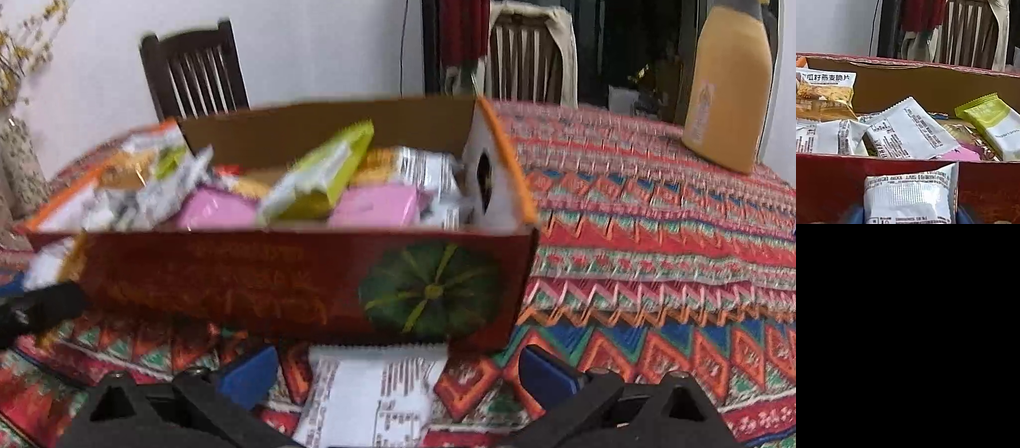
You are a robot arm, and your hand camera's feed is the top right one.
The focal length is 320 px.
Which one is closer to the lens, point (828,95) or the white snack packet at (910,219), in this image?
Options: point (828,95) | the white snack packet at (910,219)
the white snack packet at (910,219)
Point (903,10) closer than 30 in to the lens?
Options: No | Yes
No
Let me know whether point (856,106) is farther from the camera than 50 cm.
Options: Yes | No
No
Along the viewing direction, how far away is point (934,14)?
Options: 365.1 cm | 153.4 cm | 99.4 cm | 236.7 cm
153.4 cm
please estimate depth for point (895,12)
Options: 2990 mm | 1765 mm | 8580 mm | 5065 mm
1765 mm
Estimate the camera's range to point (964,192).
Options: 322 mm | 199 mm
199 mm
